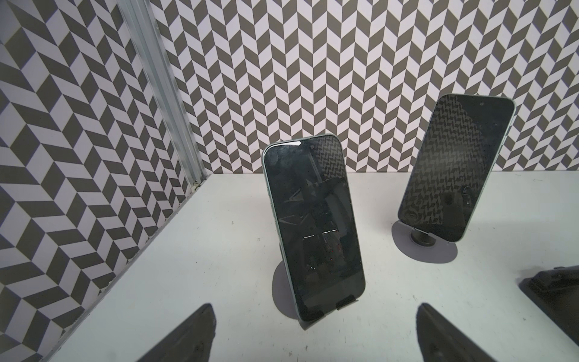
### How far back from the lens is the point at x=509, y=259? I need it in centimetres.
26.2 centimeters

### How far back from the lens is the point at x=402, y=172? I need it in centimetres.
49.8 centimeters

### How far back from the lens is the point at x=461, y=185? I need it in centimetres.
22.1 centimeters

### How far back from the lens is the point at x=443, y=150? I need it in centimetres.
22.9 centimeters

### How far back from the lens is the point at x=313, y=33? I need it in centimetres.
36.3 centimeters

